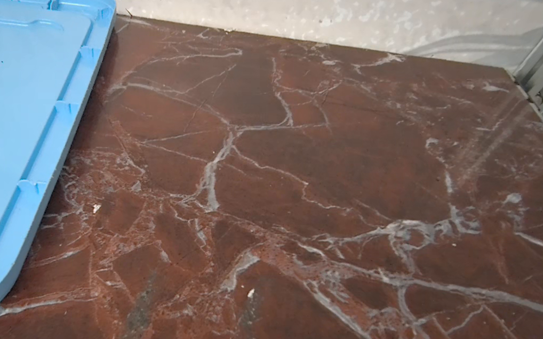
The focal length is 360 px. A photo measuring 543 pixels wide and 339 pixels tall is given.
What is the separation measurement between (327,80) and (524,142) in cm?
15.8

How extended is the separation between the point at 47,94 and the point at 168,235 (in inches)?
5.85

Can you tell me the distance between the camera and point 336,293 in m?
0.205

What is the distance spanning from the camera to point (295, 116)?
1.015ft

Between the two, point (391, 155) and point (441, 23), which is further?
point (441, 23)

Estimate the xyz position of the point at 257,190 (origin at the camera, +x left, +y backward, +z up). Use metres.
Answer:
(0.011, -0.243, -0.014)

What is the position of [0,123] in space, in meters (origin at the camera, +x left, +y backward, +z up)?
(0.184, -0.216, 0.031)

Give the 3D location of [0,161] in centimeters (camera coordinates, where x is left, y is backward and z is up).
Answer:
(16.9, -19.6, 0.7)

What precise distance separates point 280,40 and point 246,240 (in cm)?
24.1

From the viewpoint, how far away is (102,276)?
17.0 cm

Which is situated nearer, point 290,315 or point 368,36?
point 290,315

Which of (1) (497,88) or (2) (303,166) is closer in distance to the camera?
(2) (303,166)

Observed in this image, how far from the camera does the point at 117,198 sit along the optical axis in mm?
208

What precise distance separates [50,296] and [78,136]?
0.117 metres

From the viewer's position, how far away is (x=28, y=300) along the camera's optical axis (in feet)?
0.492

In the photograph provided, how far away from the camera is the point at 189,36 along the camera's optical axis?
1.190 ft

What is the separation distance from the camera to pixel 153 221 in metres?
0.203

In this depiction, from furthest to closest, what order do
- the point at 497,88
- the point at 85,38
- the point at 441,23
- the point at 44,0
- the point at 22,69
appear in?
the point at 441,23
the point at 497,88
the point at 44,0
the point at 85,38
the point at 22,69

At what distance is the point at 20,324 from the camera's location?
5.55 inches

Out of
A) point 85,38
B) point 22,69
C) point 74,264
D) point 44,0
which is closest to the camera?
point 74,264

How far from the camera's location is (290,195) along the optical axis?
0.248 m

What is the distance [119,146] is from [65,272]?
0.098m

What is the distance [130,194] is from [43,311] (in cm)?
8.4
